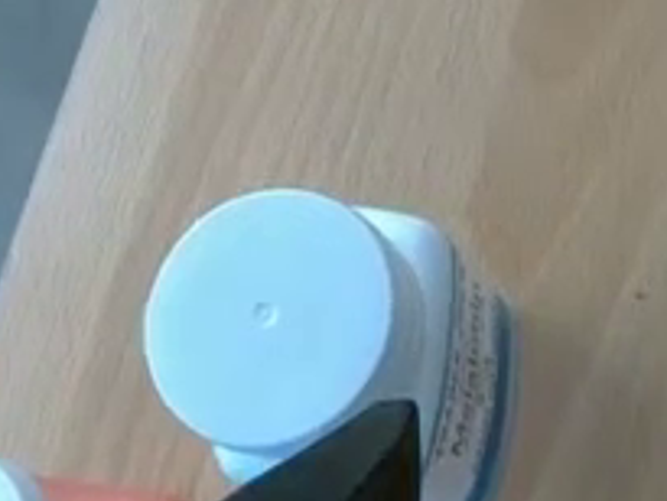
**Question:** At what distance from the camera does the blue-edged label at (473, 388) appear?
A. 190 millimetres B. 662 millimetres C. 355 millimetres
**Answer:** A

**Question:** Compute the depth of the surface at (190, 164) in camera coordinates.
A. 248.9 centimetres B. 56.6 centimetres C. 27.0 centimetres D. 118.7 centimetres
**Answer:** C

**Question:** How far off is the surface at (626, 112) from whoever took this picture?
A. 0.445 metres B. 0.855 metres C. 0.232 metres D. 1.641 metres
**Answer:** C

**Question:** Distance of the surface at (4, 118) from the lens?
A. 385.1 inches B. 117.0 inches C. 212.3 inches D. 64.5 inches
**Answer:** D

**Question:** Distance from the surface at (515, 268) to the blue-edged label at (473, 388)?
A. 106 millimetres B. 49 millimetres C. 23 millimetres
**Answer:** B

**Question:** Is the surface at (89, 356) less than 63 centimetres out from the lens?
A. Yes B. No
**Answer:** A

